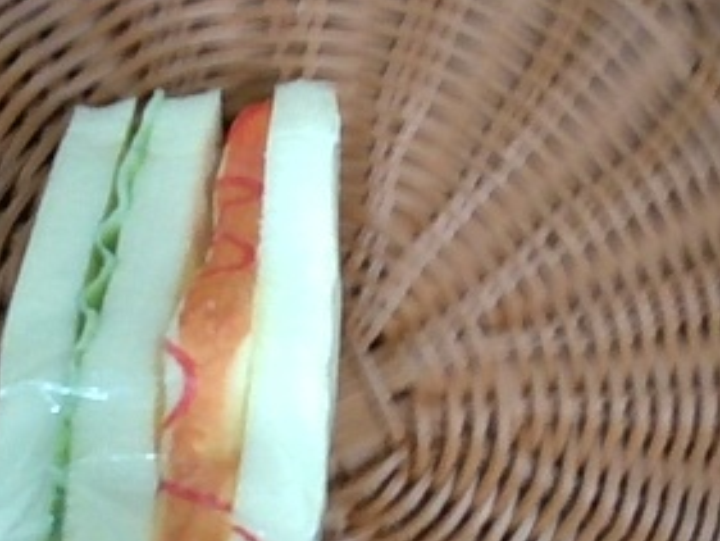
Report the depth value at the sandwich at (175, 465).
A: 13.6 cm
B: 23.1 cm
A

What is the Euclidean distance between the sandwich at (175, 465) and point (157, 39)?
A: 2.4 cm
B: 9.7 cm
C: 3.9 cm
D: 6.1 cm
B

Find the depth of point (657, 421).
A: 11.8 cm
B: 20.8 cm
B

